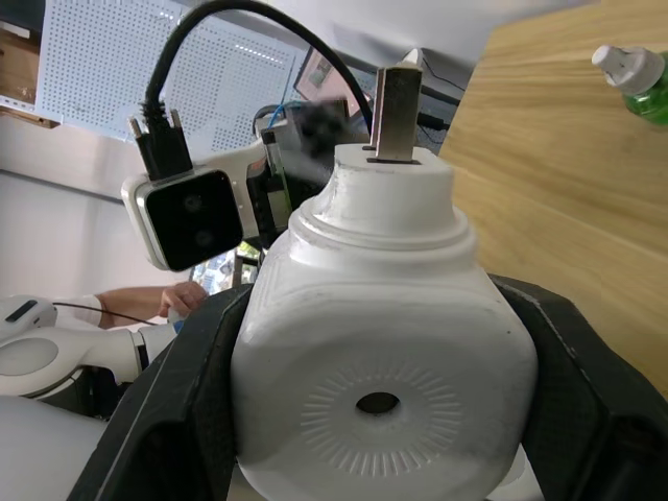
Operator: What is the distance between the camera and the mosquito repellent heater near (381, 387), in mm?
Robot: 73 mm
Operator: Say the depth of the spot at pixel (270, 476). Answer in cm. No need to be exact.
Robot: 8 cm
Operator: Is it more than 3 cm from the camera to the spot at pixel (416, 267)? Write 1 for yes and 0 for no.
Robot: 1
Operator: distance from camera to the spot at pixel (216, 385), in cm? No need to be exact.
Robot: 7 cm
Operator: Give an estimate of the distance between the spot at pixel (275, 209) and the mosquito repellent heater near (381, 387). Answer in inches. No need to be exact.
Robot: 6 in
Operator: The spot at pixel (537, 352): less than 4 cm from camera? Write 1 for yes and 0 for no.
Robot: 0
